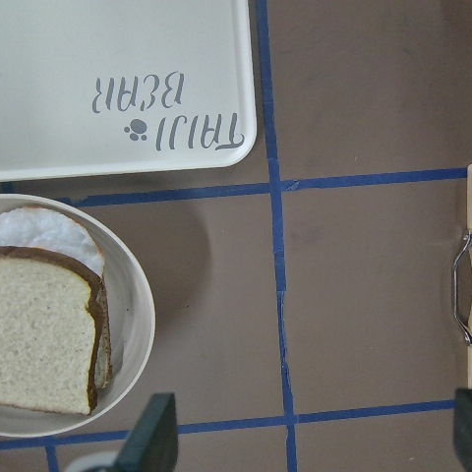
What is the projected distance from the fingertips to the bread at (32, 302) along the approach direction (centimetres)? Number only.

19.2

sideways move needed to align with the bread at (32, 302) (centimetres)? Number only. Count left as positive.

20.2

